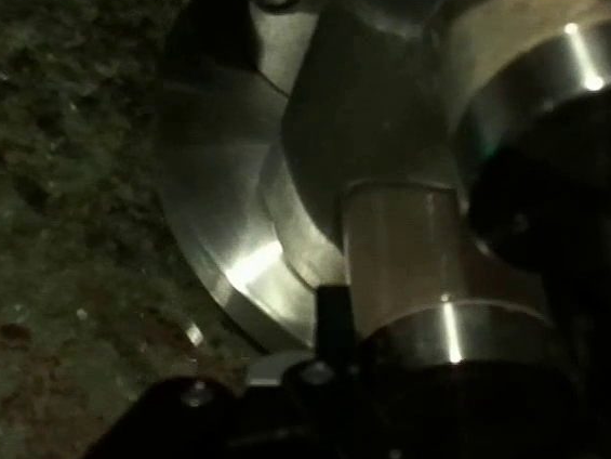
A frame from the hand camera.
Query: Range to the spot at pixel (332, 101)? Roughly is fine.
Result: 17cm, roughly.
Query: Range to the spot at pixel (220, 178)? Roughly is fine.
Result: 23cm, roughly.
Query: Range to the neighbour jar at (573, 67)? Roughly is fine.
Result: 11cm, roughly.
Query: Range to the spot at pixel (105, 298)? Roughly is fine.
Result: 24cm, roughly.
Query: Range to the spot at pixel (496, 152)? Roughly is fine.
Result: 12cm, roughly.
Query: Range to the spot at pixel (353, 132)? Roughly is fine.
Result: 17cm, roughly.
